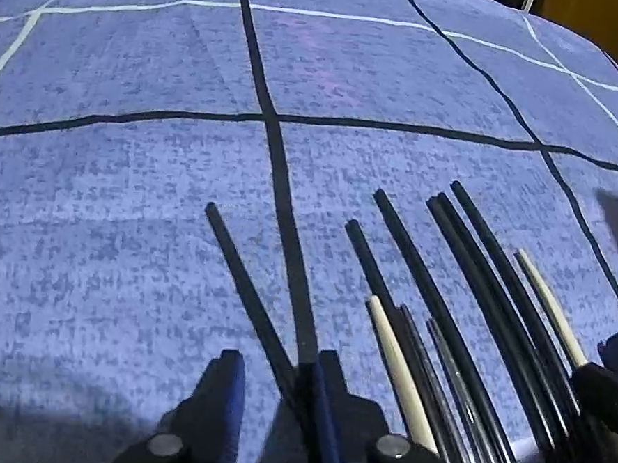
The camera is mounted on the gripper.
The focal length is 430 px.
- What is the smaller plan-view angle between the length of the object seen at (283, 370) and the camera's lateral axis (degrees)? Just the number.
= 64
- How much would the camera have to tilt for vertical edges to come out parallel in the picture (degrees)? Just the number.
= 50
